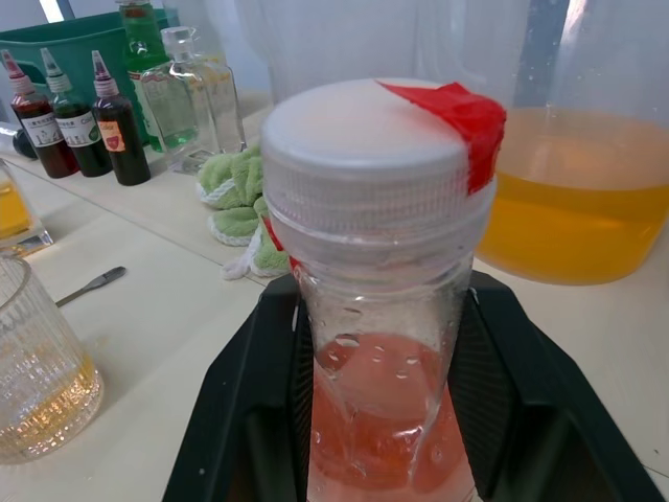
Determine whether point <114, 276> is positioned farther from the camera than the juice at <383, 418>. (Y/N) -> Y
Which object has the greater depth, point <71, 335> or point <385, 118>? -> point <71, 335>
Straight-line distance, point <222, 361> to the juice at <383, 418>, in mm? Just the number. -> 42
